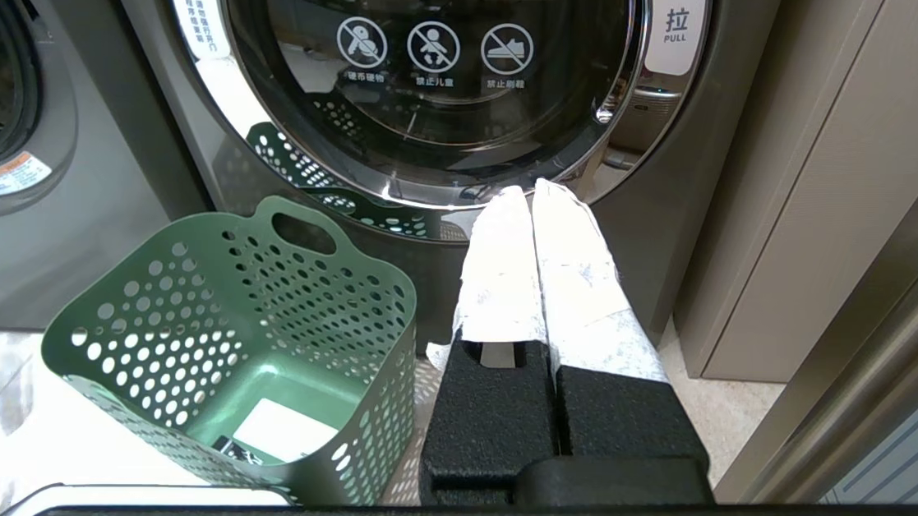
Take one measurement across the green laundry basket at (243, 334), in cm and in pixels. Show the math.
True size ≈ 43.4 cm
Endpoints: (132, 253), (402, 451)
Apparent size = √((402 − 132)² + (451 − 253)²) = 335 px
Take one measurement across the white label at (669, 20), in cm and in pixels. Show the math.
True size ≈ 5.1 cm
Endpoints: (652, 18), (703, 24)
Apparent size = √((703 − 652)² + (24 − 18)²) = 51 px
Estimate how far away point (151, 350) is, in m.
0.727
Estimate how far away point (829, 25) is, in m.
0.501
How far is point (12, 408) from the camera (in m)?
0.864
